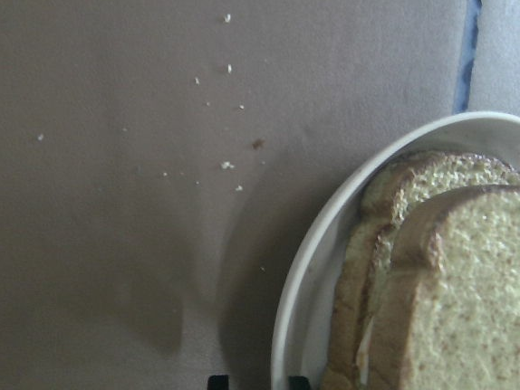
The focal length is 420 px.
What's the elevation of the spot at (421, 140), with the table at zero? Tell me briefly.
Its height is 1.8 centimetres.
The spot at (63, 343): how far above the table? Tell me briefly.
It's 0.0 centimetres up.
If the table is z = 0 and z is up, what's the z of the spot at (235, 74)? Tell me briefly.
It's 0.0 centimetres up.
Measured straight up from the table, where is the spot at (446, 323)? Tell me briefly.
Its height is 5.7 centimetres.
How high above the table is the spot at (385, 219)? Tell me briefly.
Its height is 2.5 centimetres.
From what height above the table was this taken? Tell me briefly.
The camera is at 15.8 centimetres.
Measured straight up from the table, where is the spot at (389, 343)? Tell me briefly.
Its height is 4.9 centimetres.
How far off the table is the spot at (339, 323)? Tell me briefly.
It's 1.8 centimetres up.
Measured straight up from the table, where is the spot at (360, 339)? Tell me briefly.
Its height is 3.0 centimetres.
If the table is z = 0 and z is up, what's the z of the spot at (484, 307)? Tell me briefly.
Its height is 5.8 centimetres.
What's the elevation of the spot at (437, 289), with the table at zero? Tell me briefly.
Its height is 5.5 centimetres.
